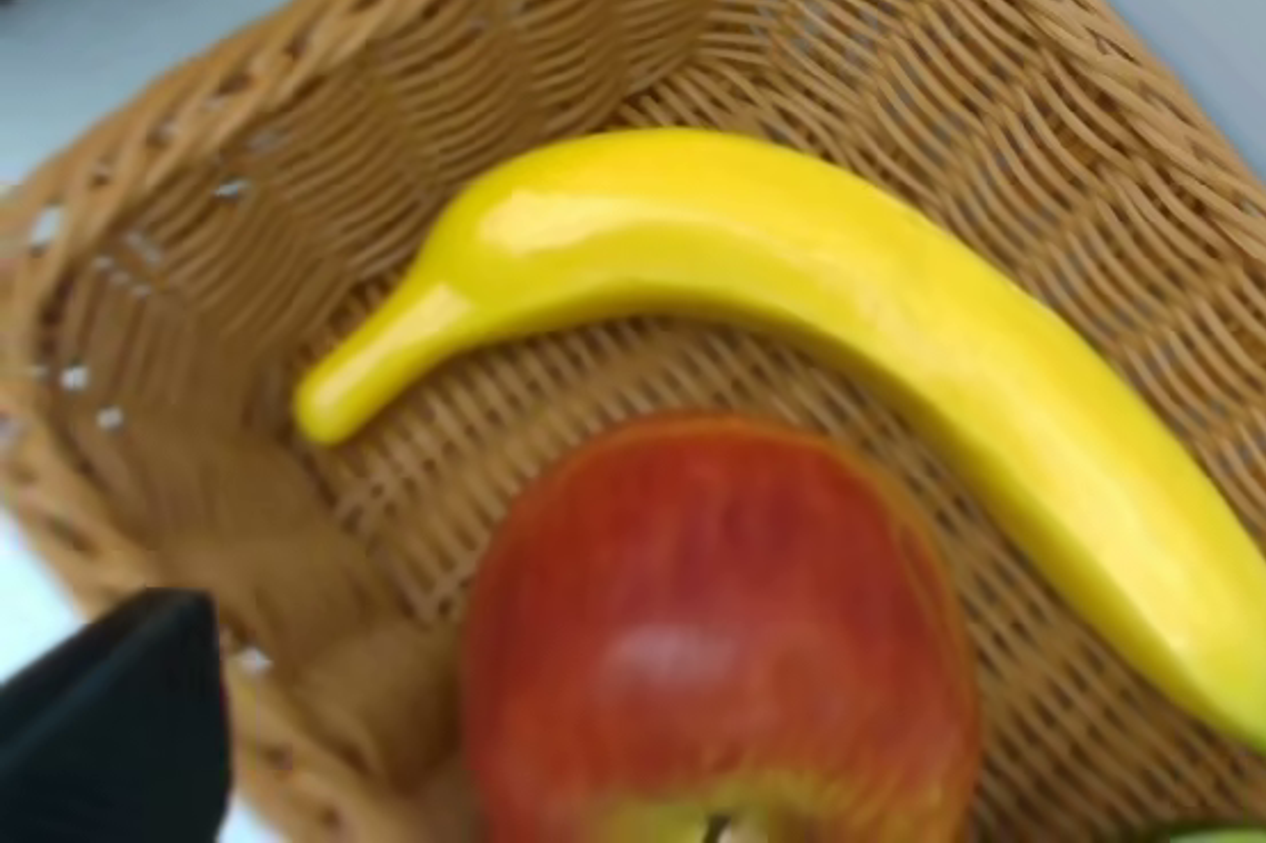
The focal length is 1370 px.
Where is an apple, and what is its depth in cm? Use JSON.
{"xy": [714, 636], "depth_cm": 17.4}
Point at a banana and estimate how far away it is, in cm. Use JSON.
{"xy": [668, 220], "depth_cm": 23.9}
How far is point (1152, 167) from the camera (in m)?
0.252
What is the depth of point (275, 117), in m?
0.215
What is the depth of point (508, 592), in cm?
19.1
